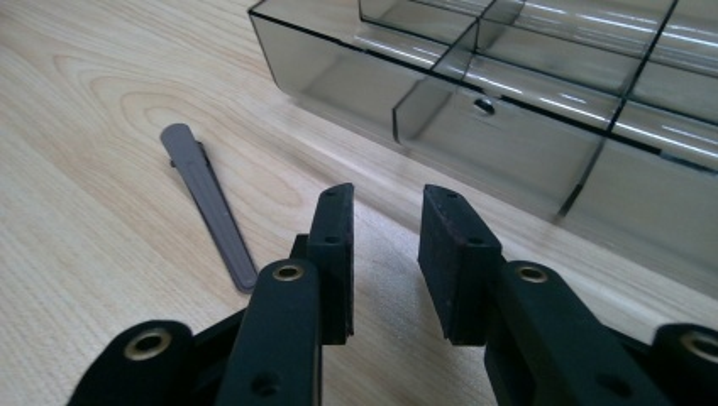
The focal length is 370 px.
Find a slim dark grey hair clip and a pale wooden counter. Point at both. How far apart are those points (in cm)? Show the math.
Slim dark grey hair clip: pixel (207, 203), depth ≈ 13.6 cm
Pale wooden counter: pixel (83, 235), depth ≈ 14.0 cm
Gap across the image ≈ 5.1 cm
Depth gap = 14.0 − 13.6 = 0.4 cm
Total distance = √(gap across the image² + depth gap²) = √(5.1² + 0.4²) = 5.1 cm
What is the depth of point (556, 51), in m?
0.17
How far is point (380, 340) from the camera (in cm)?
10.6
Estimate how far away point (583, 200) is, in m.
0.10
